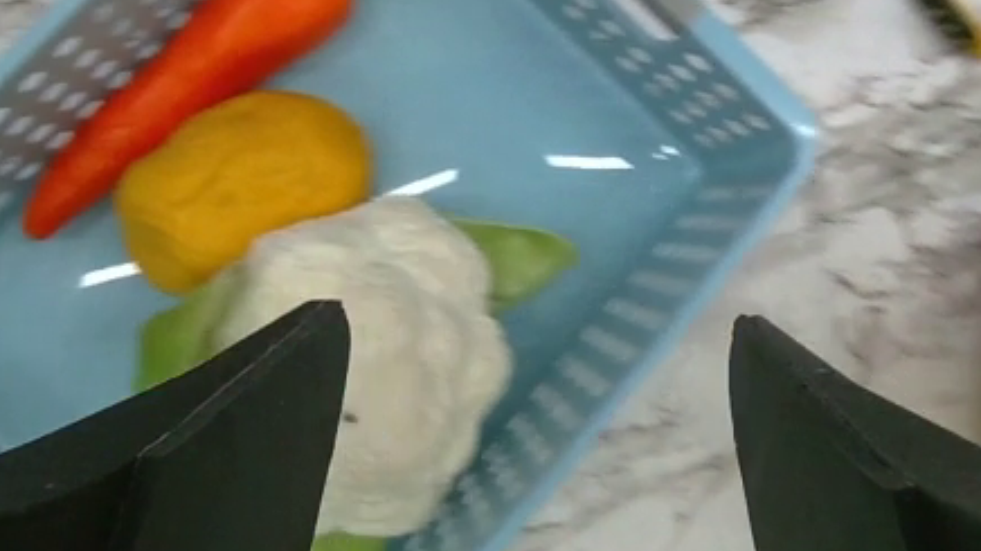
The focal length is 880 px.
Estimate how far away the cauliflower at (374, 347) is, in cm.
29.4
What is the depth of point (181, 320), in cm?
26.7
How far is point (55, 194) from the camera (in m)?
0.303
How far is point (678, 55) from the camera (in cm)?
31.5
